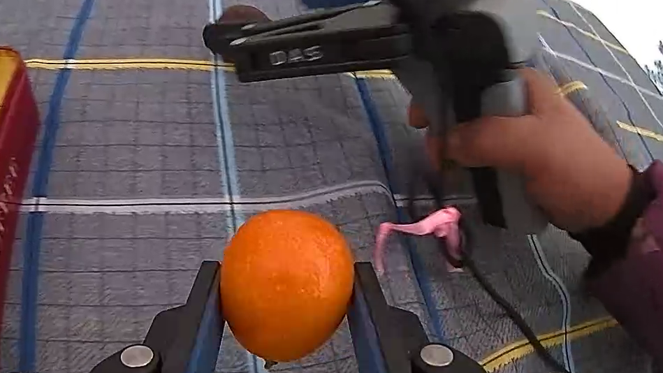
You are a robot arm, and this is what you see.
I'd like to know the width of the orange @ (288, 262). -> 3.3 cm.
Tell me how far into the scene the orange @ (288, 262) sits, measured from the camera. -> 9.9 cm.
